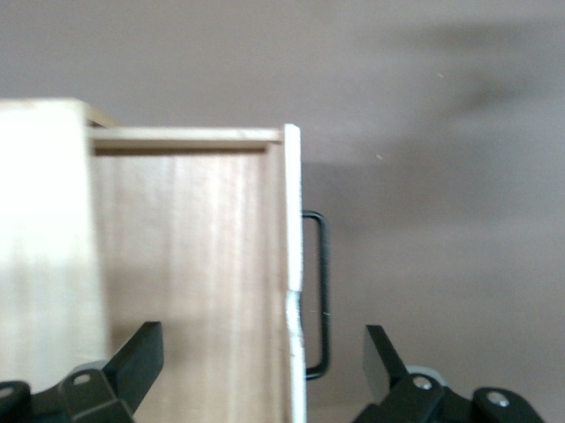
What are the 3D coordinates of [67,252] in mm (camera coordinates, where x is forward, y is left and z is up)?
(242, 155, -27)

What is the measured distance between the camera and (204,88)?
45.6 cm

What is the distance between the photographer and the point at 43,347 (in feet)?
0.798

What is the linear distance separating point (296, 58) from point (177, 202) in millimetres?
298

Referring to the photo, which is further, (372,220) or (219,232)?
(372,220)

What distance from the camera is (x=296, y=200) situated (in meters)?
0.257

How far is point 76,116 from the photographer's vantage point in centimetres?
24.0

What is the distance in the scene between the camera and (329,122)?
47.9cm

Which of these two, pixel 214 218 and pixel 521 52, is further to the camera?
pixel 521 52

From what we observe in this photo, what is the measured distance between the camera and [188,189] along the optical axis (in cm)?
28.0

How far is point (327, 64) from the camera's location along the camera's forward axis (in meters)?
0.474

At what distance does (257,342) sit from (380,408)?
0.705ft

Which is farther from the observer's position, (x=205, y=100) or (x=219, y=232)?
(x=205, y=100)

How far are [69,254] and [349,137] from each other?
14.54 inches

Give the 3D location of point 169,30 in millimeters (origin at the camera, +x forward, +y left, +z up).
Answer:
(447, 152, 244)

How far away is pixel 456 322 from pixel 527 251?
0.156 metres

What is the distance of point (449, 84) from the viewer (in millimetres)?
496
